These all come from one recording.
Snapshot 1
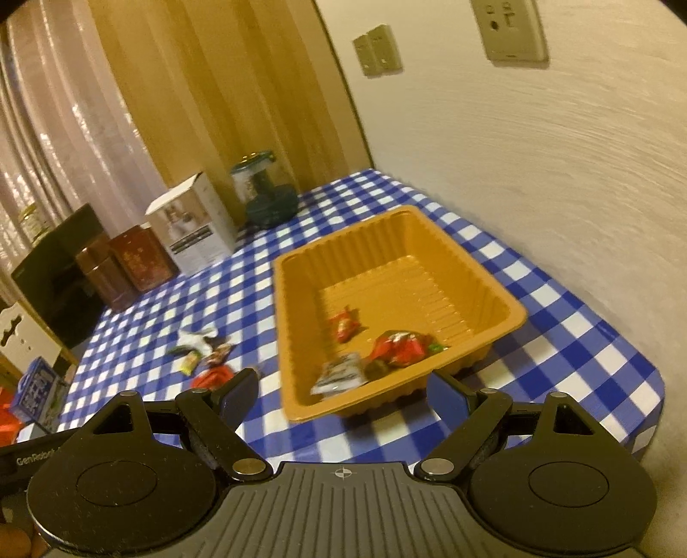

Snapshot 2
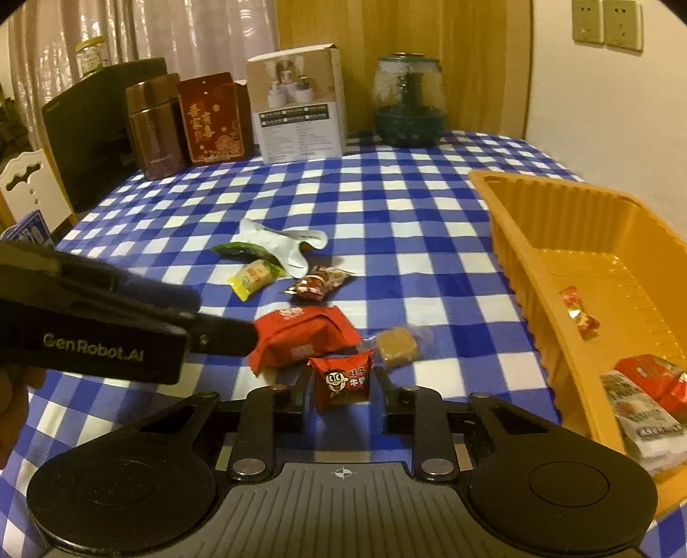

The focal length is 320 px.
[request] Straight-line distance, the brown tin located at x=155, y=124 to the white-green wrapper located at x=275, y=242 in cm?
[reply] Roughly 42.2 cm.
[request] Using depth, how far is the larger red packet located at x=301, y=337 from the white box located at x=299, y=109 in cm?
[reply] That's roughly 39.3 cm.
